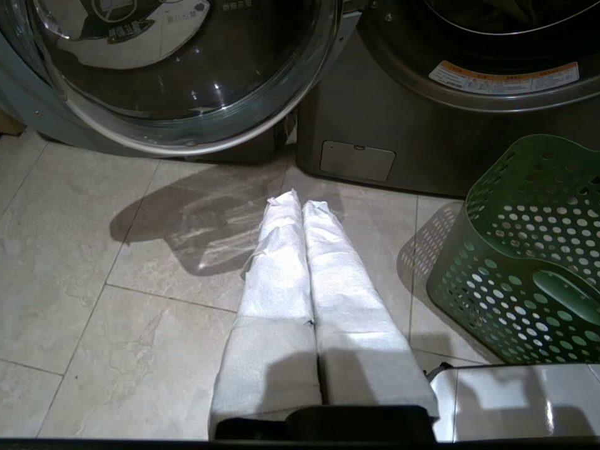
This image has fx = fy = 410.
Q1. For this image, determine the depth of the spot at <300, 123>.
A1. 0.928m

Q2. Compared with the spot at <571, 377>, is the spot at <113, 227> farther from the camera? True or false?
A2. True

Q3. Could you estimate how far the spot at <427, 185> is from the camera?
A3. 1.014m

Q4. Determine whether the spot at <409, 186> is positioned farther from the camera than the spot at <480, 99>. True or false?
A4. True

